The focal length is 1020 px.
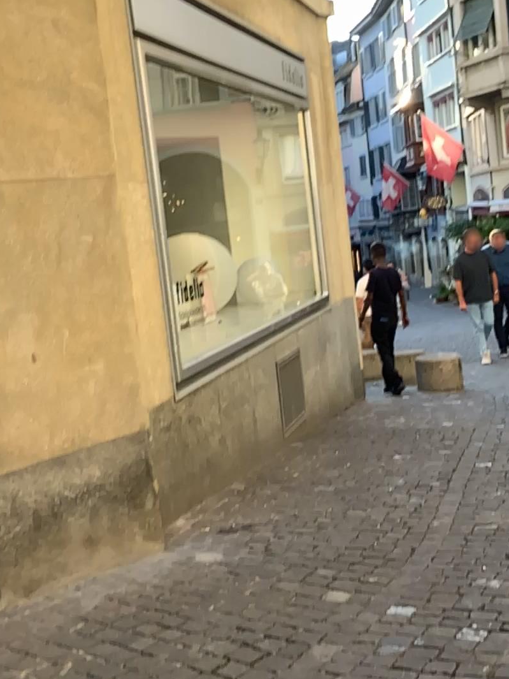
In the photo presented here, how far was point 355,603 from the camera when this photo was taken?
397cm

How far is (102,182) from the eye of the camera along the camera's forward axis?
15.1 ft

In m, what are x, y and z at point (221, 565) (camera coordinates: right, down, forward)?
(-0.15, 0.99, 4.53)

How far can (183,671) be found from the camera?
3.41 metres

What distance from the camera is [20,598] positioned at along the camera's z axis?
4188mm

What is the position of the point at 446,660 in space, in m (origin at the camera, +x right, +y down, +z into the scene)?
(0.62, 1.04, 3.35)

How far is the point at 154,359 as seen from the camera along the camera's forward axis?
486cm

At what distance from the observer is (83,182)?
4518 millimetres

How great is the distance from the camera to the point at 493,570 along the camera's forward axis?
4265 mm

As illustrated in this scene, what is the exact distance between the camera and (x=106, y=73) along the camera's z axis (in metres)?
4.64

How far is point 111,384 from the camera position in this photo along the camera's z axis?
15.3 feet
